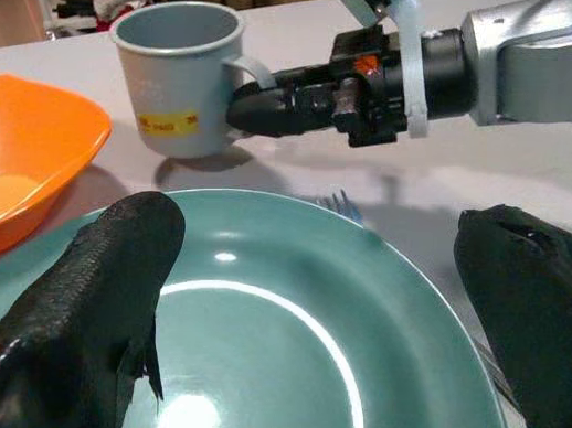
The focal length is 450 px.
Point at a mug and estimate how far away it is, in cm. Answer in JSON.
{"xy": [176, 73], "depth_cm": 25.9}
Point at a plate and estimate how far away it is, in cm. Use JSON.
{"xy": [286, 339], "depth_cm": 20.0}
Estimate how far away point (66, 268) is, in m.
0.067
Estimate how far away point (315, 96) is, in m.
0.240
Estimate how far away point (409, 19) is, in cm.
22.2
